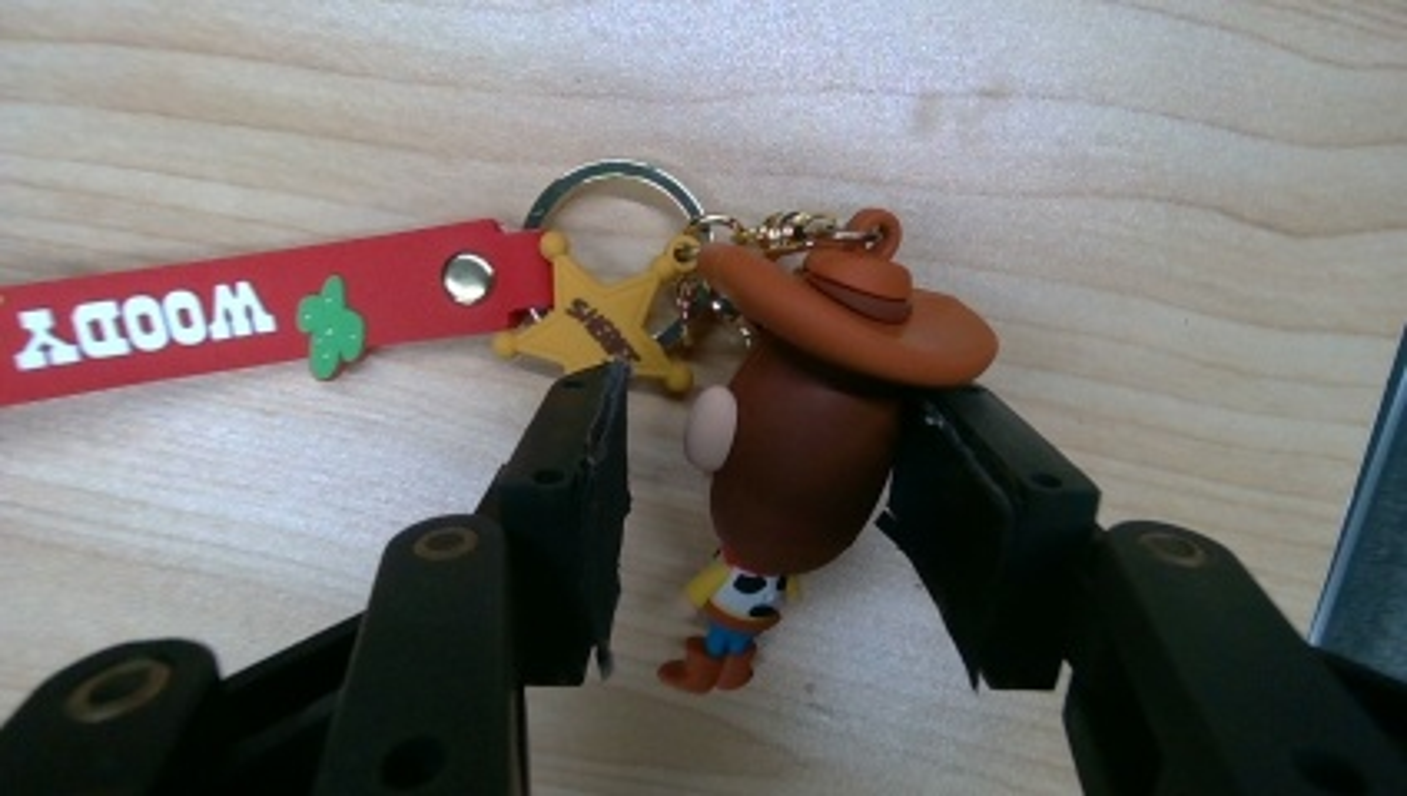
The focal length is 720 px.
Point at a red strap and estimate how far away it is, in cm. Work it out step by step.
Pixel: (131, 326)
Endpoints: (263, 253), (279, 361)
Size in pixels = √((279 - 263)² + (361 - 253)²) = 109 px
Real size ≈ 1.6 cm
Depth = focal length × real size / size in pixels = 720 × 1.6 / 109 = 10.6 cm
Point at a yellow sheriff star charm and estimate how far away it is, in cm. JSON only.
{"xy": [589, 333], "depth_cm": 10.6}
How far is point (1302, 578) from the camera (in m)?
0.127
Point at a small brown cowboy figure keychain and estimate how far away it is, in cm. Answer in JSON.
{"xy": [861, 339], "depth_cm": 7.9}
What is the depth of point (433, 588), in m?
0.061
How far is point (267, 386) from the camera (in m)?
0.113
